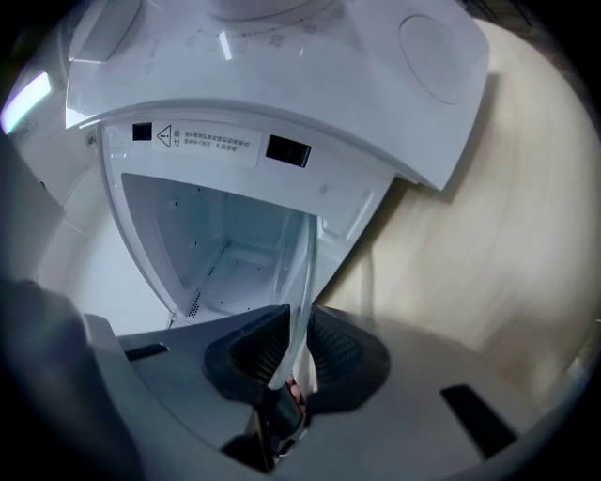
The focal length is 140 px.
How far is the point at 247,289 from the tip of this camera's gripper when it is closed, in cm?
26.5

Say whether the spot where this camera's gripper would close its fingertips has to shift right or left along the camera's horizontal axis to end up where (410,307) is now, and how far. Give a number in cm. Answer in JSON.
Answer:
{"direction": "right", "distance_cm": 6.7}

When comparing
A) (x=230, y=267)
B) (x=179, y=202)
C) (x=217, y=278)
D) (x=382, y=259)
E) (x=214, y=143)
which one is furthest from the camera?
(x=230, y=267)

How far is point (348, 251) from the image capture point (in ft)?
0.345

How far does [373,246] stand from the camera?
10.7 centimetres

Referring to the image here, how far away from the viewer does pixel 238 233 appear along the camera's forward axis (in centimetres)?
39.8

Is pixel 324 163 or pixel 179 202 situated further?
pixel 179 202

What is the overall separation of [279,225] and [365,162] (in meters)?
0.335

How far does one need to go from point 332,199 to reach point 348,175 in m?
0.017

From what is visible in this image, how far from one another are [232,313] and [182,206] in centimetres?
23.1

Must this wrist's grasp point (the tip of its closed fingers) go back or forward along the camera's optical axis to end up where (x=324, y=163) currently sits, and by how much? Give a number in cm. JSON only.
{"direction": "back", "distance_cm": 3.8}

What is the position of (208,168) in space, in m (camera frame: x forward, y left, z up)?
(0.069, 0.054, 0.040)

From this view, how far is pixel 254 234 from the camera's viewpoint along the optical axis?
402mm

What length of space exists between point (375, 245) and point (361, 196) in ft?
0.151

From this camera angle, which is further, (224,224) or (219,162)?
(224,224)

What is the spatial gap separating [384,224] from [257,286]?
33.0cm

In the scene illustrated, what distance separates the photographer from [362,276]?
0.362 ft

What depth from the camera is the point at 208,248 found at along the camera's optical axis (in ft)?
1.034

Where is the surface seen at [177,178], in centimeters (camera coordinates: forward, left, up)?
(7.1, 8.1, 3.8)

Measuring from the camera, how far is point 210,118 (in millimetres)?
52

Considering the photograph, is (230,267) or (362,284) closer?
(362,284)

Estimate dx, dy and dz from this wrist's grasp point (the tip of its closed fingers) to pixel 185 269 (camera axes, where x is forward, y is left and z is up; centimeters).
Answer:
(10.5, 20.3, -0.5)

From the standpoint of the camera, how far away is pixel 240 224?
378 millimetres

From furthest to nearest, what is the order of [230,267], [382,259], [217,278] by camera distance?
[230,267] > [217,278] > [382,259]

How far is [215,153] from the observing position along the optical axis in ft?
0.211

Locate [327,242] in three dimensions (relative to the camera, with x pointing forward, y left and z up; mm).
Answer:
(100, -18, -4)
